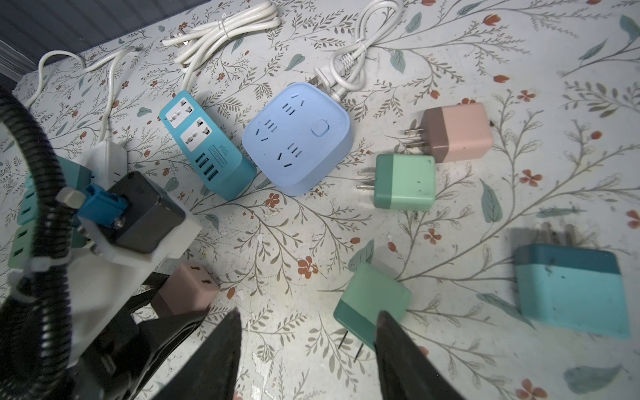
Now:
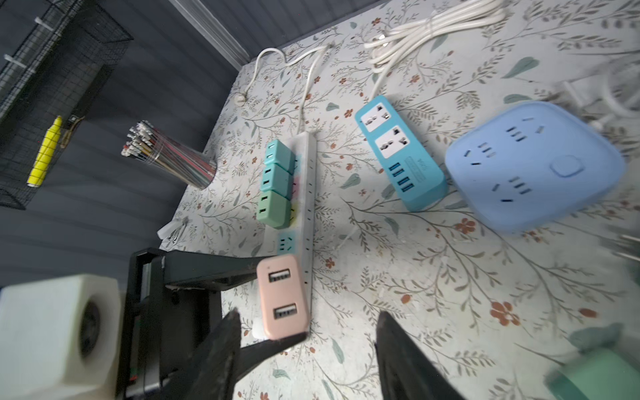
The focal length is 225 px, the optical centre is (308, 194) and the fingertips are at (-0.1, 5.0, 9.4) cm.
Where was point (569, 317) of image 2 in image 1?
[346, 249]
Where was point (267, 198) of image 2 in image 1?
[26, 233]
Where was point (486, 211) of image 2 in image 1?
[276, 179]
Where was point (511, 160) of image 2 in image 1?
[287, 131]
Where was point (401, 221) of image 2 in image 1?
[220, 213]
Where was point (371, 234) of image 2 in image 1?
[193, 238]
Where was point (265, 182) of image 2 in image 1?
[24, 212]
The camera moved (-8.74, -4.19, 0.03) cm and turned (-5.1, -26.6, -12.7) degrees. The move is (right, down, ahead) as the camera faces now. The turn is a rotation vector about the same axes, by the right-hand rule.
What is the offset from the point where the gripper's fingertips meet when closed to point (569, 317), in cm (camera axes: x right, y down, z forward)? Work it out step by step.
In image 1: (346, 249)
Lens distortion: small
Without the rotation = (346, 249) rotated by (5.1, 26.6, 12.7) degrees = (454, 258)
Shift in x = 454 − 569 = -115 px
Pixels from centre = 454 − 308 = 146 px
Depth = (focal length × move right − pixels from centre × move ahead) ÷ shift = (225 × (-8.74) − 146 × 0.03) ÷ (-115) = (-1966.5 − 4.38) ÷ (-115) = -1970.88 ÷ (-115) = 17.1 cm
Right of the camera ≈ 19.9 cm
Down from the camera ≈ 8.7 cm
Offset = (right, down, depth) − fingertips = (19.9, 8.7, 17.1) − (-0.1, 5.0, 9.4) = (20.0, 3.7, 7.7) cm
Between the fingers? no
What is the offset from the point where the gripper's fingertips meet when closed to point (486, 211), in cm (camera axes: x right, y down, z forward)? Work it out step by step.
In image 1: (276, 179)
Lens distortion: small
Without the rotation = (276, 179) rotated by (5.1, 26.6, 12.7) degrees = (390, 162)
Shift in x = 390 − 486 = -96 px
Pixels from centre = 390 − 308 = 82 px
Depth = (focal length × move right − pixels from centre × move ahead) ÷ shift = (225 × (-8.74) − 82 × 0.03) ÷ (-96) = (-1966.5 − 2.46) ÷ (-96) = -1968.96 ÷ (-96) = 20.5 cm
Right of the camera = (x − centre x) × depth ÷ focal length = (486 − 308) × 20.5 ÷ 225 = 16.2 cm
Down from the camera = (y − centre y) × depth ÷ focal length = (211 − 194) × 20.5 ÷ 225 = 1.5 cm
Offset = (right, down, depth) − fingertips = (16.2, 1.5, 20.5) − (-0.1, 5.0, 9.4) = (16.3, -3.5, 11.1) cm
Between the fingers? no
